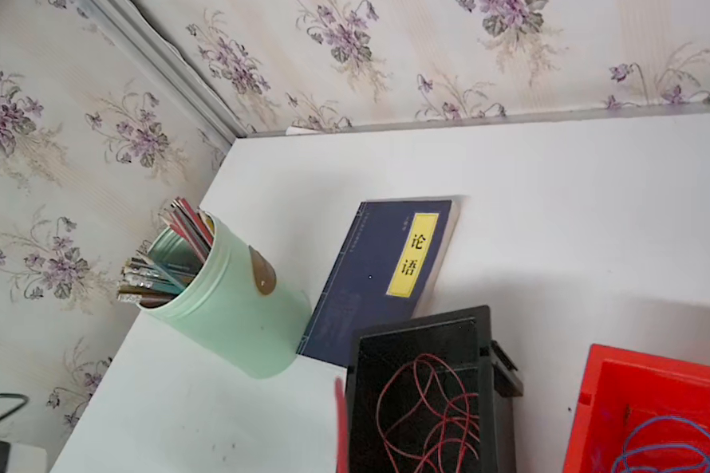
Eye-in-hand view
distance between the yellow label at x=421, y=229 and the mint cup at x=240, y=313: 0.201m
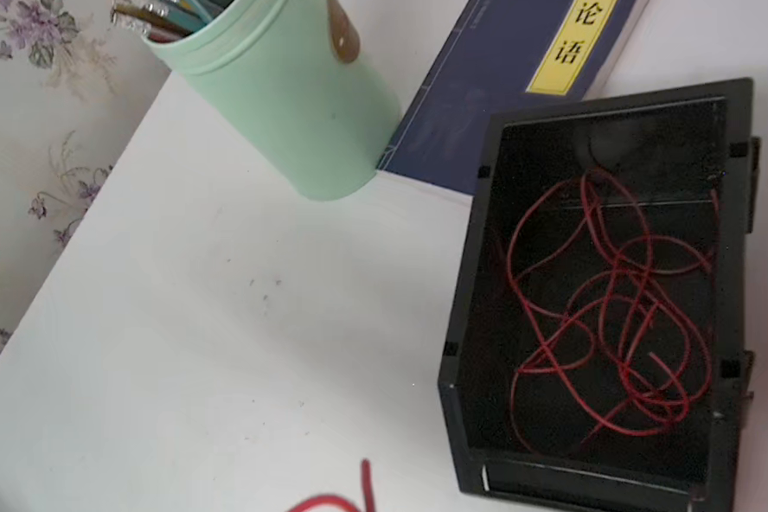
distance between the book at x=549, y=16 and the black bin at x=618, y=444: 0.276m
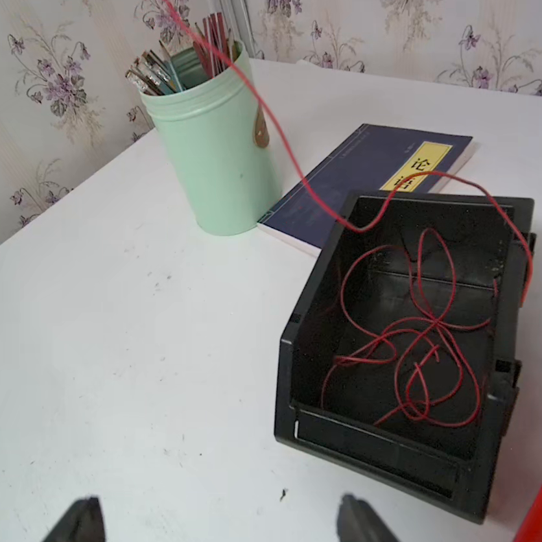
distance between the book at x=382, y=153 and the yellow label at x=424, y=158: 0.046m
